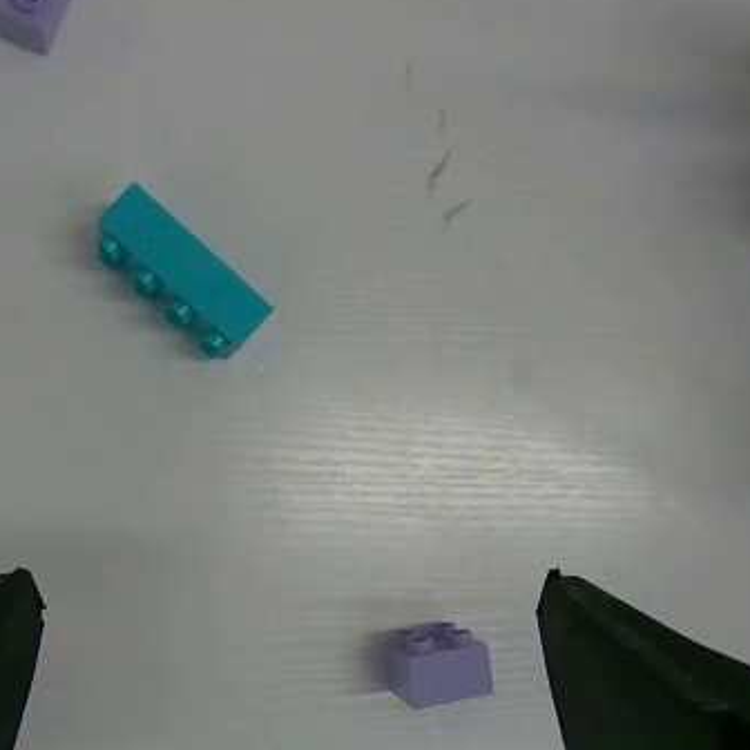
Is the small purple brick near <440, 664> the wrong answer to 'which is more to the left in this image, the small purple brick near <440, 664> or the cyan brick near <186, 273>?' Answer: yes
If a scanner read the photo column by column starting from the right, which would it reach first: the small purple brick near <440, 664> or the cyan brick near <186, 273>? Answer: the small purple brick
